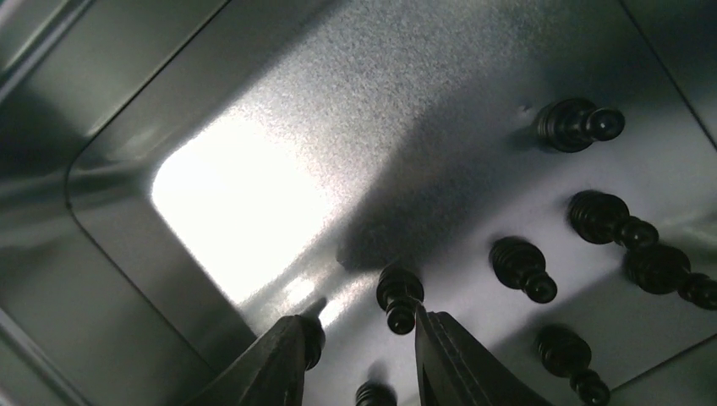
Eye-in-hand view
The surface at x=409, y=309 sits deeper in the scene than the surface at x=51, y=41, by 2.9 cm.
The estimated distance from the surface at x=239, y=23 to the surface at x=181, y=179 is 5.6 cm.
From the look of it, the surface at x=181, y=179 is 12.6 cm from the camera.
From the lens, the surface at x=262, y=184 is about 12.4 cm away.
From the lens, the surface at x=250, y=319 is about 13.4 cm away.
